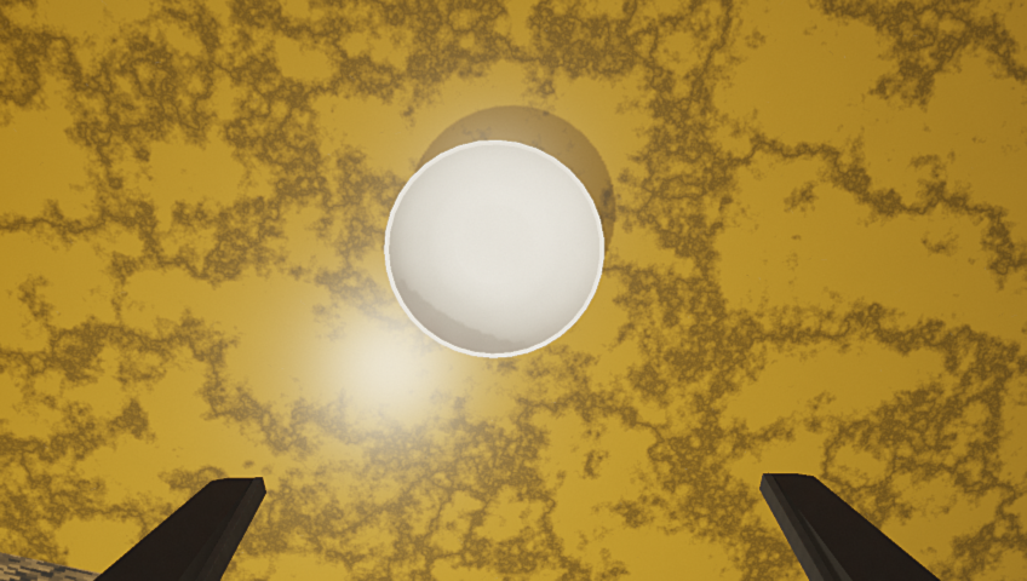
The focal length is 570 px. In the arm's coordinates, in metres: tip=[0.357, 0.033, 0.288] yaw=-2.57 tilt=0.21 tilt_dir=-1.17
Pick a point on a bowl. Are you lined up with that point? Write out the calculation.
Bowl: pixel (494, 248)
Where the gripper would land: (496, 248)
Offset right in the picture: about -0.001 m
Offset up in the picture: about 0.001 m
Picture right, in the arm's axes = (cos(yaw), sin(yaw)) = (cos(-2.57), sin(-2.57)) = (-0.841, -0.541)
Picture up, in the arm's axes = (-sin(yaw), cos(yaw)) = (0.541, -0.841)
Move = offset right * picture right + offset up * picture up = -0.001 * (-0.841, -0.541) + 0.001 * (0.541, -0.841) = (0.001, 0.000) m
New position = tip + move = (0.357, 0.033) + (0.001, 0.000) = (0.358, 0.033) m
Distance to move = sqrt(0.001^2 + 0.000^2) = 0.001 m
Lined up (within 0.02 m)? 0.001 < 0.02, so yes
